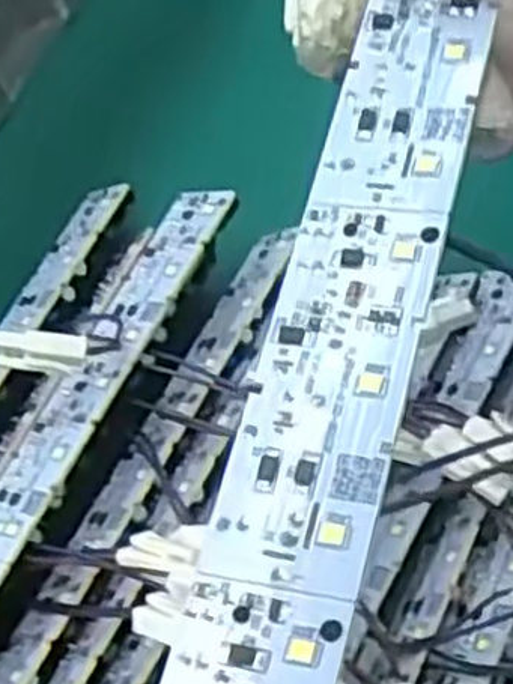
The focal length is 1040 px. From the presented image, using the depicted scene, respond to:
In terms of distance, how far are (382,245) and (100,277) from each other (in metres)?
0.19

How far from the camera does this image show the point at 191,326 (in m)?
0.34

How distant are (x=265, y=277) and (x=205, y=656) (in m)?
0.21

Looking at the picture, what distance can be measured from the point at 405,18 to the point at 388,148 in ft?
0.09

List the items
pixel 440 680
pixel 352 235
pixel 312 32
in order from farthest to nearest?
pixel 440 680 → pixel 312 32 → pixel 352 235

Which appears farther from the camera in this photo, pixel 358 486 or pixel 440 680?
pixel 440 680

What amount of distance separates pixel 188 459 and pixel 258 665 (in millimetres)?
173

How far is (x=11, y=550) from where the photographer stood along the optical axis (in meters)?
0.27

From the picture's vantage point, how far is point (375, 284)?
0.532 ft

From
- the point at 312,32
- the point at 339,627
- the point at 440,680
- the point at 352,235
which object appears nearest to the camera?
the point at 339,627

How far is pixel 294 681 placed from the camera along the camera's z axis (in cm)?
13.3

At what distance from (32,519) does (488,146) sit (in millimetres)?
154

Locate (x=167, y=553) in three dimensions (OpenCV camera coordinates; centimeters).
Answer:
(-2.1, 5.2, 25.2)

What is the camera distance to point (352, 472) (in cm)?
14.7

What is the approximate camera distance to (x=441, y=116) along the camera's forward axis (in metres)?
0.17

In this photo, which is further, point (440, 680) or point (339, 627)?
point (440, 680)

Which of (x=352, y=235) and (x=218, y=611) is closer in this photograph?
(x=218, y=611)

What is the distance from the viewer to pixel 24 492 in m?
0.28

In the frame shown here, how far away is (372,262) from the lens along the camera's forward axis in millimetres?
164

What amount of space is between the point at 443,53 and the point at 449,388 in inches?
5.86

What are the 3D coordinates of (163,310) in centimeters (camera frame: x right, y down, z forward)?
(-2.6, -0.9, 30.7)

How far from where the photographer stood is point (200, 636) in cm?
13.9

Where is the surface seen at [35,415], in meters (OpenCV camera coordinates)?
(-0.063, 0.022, 0.307)
